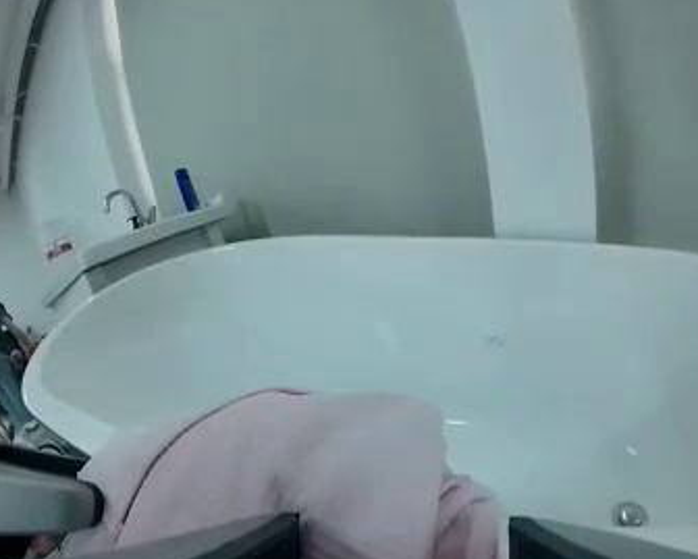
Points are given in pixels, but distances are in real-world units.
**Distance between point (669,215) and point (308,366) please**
~97.9 centimeters

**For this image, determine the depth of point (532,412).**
~55.8 centimeters

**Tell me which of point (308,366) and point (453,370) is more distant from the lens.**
Point (308,366)

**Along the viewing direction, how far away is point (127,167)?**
~147.9 centimeters

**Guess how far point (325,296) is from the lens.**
~81.5 centimeters

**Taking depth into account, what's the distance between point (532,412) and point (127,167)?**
~197.2 centimeters

